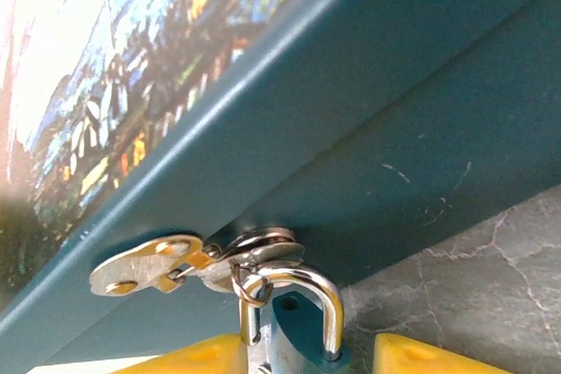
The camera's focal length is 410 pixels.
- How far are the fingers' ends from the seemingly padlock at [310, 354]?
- ~0.005 m
